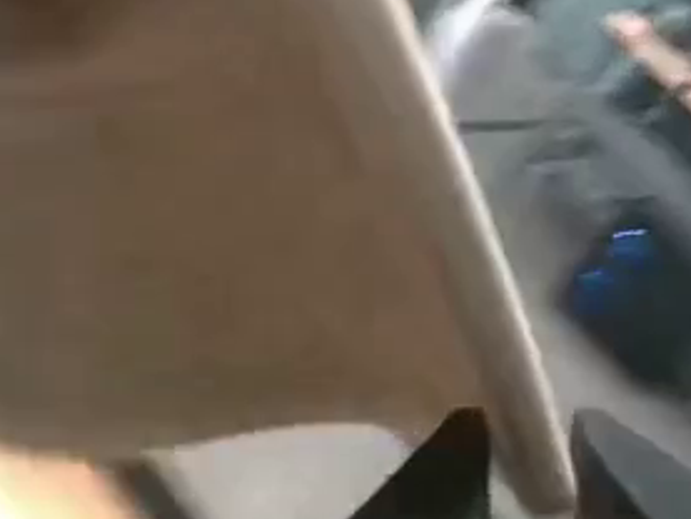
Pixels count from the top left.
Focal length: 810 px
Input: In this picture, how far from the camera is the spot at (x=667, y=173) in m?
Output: 2.66
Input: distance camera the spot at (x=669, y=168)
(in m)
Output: 2.66
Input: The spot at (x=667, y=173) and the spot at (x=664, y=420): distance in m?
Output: 0.83
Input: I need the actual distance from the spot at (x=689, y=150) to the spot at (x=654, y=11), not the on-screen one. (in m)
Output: 0.64
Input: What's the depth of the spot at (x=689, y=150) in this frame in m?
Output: 2.64
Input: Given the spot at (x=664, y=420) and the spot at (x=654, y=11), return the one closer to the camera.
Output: spot at (x=664, y=420)
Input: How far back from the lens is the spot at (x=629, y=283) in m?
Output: 2.51
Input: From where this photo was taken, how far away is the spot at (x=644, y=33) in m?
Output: 2.78
